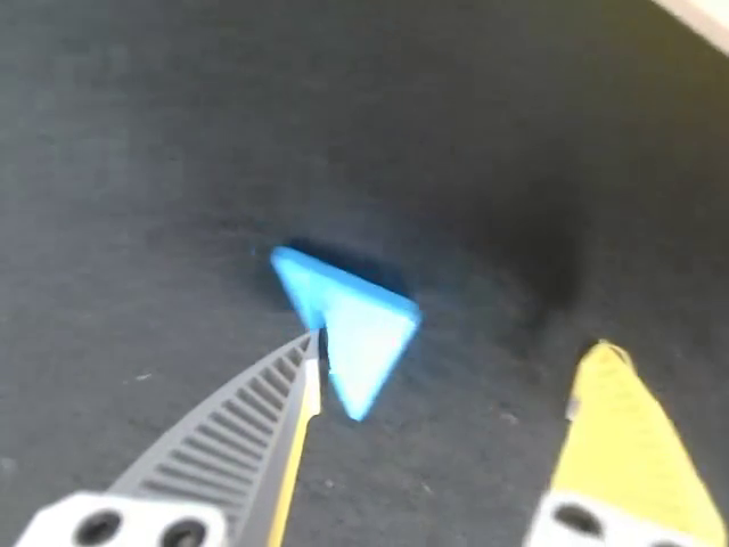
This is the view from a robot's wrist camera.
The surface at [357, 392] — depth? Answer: 128mm
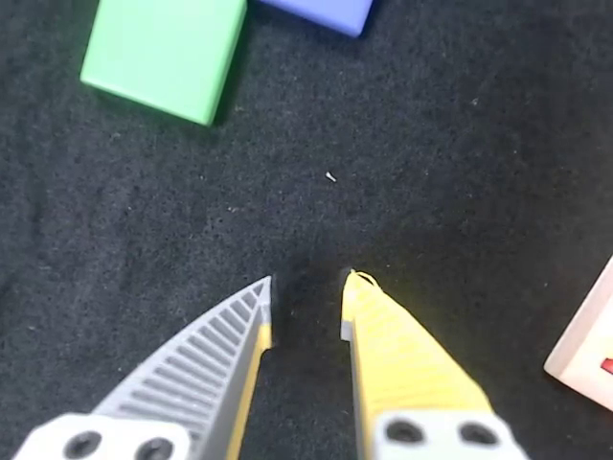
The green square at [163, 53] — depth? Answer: 118mm
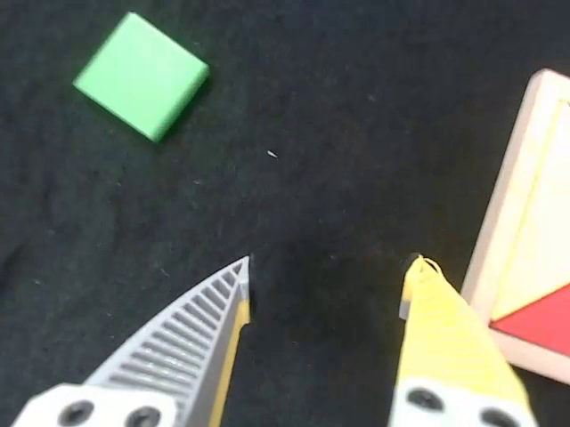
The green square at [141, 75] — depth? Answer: 155mm
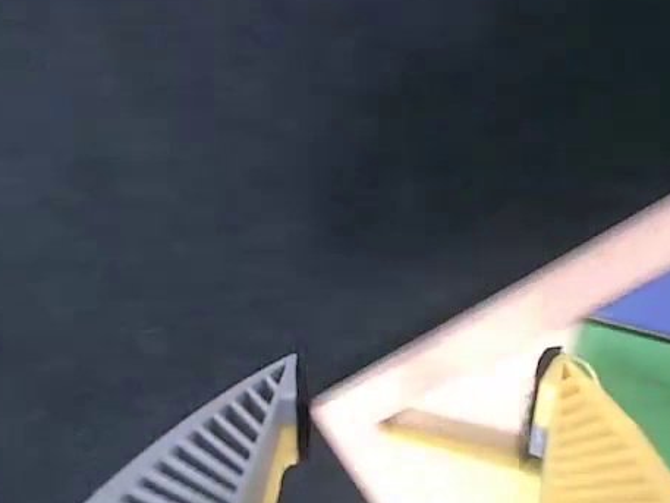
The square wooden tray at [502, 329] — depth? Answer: 137mm
